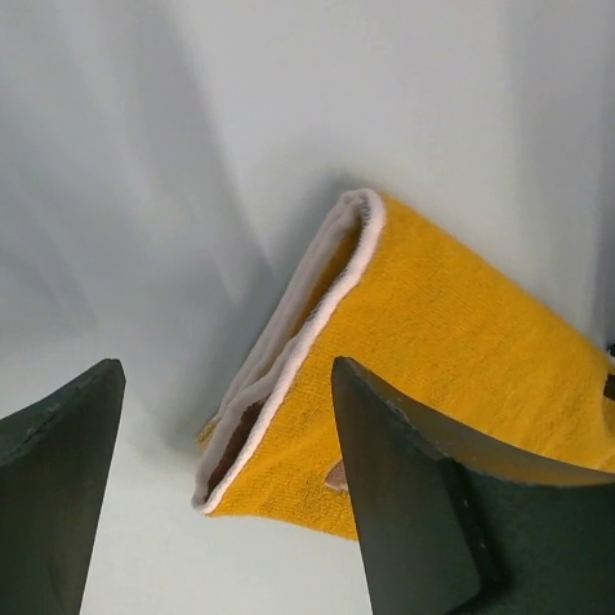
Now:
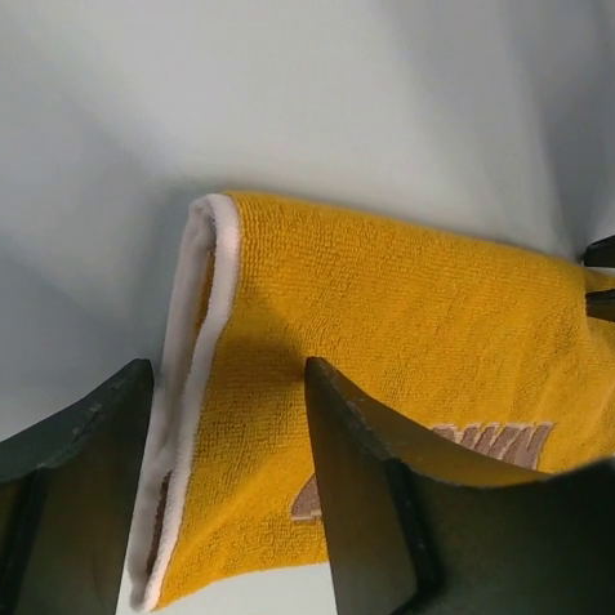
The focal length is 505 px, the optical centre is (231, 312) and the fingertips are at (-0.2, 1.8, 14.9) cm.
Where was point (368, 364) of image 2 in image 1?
[426, 368]
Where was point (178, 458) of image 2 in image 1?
[277, 385]
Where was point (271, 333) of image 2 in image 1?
[373, 311]
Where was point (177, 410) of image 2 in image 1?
[283, 350]
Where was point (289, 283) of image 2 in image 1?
[403, 273]
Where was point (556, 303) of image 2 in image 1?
[576, 371]
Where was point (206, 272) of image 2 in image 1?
[338, 248]
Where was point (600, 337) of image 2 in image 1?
[602, 414]
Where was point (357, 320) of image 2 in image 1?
[433, 326]
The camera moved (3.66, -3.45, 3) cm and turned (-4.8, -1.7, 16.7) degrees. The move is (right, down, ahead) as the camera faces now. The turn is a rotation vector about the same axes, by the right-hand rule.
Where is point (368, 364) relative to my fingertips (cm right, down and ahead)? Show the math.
Same point in image 1: (426, 368)
Lens distortion: small
Corrected for the turn = (426, 368) rotated by (4.8, 1.7, -16.7) degrees = (445, 265)
Parallax in y = 265 - 364 = -99 px
Pixels from centre = 265 - 312 = -47 px
Depth = (focal length × move down - pixels from centre × move ahead) / parallax = (505 × (-3.45) - (-47) × 3) / (-99) = (-1742.25 - (-141)) / (-99) = -1601.25 / (-99) = 16.2 cm
Right of the camera = (x - centre x) × depth / focal length = (368 - 231) × 16.2 / 505 = 4.4 cm
Down from the camera = (y - centre y) × depth / focal length = (364 - 312) × 16.2 / 505 = 1.7 cm
From the fingertips = (right, down, depth) - fingertips = (4.4, 1.7, 16.2) - (-0.2, 1.8, 14.9) = (4.6, -0.1, 1.3) cm
Between the fingers? maybe
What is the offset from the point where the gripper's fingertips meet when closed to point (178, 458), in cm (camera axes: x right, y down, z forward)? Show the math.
Same point in image 1: (277, 385)
Lens distortion: small
Corrected for the turn = (277, 385) rotated by (4.8, 1.7, -16.7) degrees = (304, 325)
Parallax in y = 325 - 458 = -133 px
Pixels from centre = 325 - 312 = 13 px
Depth = (focal length × move down - pixels from centre × move ahead) / parallax = (505 × (-3.45) - 13 × 3) / (-133) = (-1742.25 - 39) / (-133) = -1781.25 / (-133) = 13.4 cm
Right of the camera = (x - centre x) × depth / focal length = (178 - 231) × 13.4 / 505 = -1.4 cm
Down from the camera = (y - centre y) × depth / focal length = (458 - 312) × 13.4 / 505 = 3.9 cm
From the fingertips = (right, down, depth) - fingertips = (-1.4, 3.9, 13.4) - (-0.2, 1.8, 14.9) = (-1.2, 2.1, -1.5) cm
Between the fingers? maybe
